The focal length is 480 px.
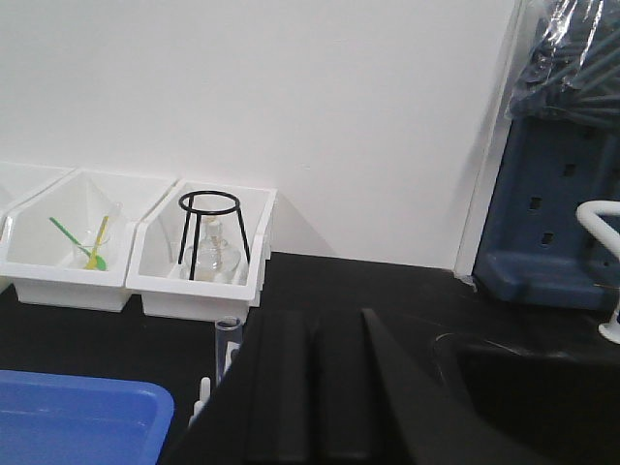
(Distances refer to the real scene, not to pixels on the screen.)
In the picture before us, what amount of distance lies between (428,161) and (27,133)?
0.616 m

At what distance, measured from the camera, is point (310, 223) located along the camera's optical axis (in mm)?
788

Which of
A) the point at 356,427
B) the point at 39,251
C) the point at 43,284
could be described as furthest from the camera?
the point at 39,251

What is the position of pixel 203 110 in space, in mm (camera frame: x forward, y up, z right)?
(721, 162, -159)

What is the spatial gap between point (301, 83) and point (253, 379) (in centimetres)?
65.7

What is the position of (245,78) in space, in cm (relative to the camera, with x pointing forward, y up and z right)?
(70.1, 20.4, -9.4)

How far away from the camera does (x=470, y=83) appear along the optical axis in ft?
2.285

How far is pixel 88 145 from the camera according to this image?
29.45 inches

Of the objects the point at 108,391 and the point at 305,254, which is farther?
the point at 305,254

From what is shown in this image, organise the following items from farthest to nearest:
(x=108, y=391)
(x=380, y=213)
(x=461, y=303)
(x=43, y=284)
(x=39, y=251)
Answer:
(x=380, y=213) > (x=461, y=303) > (x=39, y=251) > (x=43, y=284) > (x=108, y=391)

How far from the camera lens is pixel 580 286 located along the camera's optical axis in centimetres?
70.0

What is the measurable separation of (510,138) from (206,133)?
0.449 meters

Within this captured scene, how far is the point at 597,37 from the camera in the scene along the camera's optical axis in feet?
1.949

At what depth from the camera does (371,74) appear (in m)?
0.694

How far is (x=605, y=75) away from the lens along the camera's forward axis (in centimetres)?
60.5

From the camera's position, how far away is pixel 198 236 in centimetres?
60.7

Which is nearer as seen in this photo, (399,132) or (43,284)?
(43,284)

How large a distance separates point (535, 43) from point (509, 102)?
0.076m

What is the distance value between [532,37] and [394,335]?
436mm

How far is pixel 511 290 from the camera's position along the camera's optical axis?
0.694 metres

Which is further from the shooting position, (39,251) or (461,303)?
(461,303)

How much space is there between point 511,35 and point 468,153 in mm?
172

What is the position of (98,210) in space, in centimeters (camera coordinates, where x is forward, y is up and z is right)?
(77.2, 1.4, -33.7)
